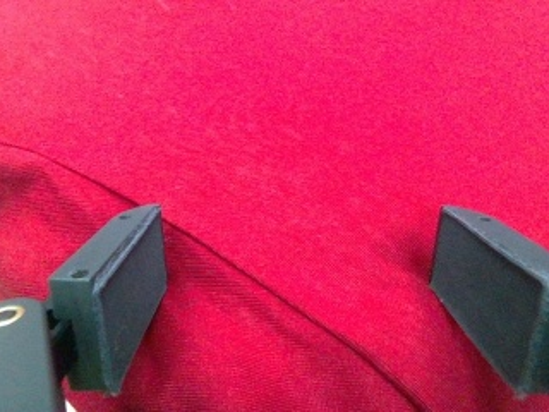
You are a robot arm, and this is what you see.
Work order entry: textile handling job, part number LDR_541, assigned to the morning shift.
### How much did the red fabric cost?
I can't tell from the photo how much the red fabric cost.

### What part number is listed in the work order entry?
The part number listed is LDR_541.

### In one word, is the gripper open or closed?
Open

### Estimate the real-world distance between point (x=127, y=297) and the red fabric @ (x=290, y=172).
0.065 m

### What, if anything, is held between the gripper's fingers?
The gripper isn't holding anything between its fingers.

